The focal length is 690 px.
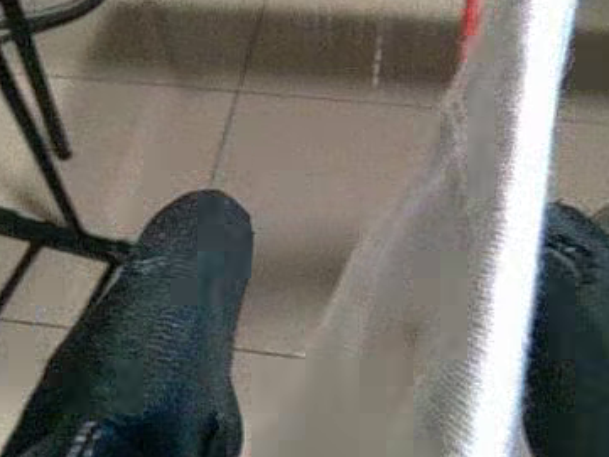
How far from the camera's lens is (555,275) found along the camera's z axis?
2.94 inches

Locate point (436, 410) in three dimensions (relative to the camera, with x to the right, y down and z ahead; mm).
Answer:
(13, 18, 68)

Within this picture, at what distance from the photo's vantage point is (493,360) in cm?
6.6

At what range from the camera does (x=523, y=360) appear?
6.8 cm

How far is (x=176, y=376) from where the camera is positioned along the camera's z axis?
0.214 ft

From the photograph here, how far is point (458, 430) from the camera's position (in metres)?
0.064

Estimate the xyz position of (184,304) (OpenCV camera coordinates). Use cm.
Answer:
(-1.2, 0.8, 7.1)

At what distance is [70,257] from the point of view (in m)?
1.128

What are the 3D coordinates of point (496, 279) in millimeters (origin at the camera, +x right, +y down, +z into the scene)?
(21, 6, 75)

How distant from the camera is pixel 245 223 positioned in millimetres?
93

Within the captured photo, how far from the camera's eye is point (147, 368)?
0.215 feet

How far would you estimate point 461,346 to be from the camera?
6.7 cm
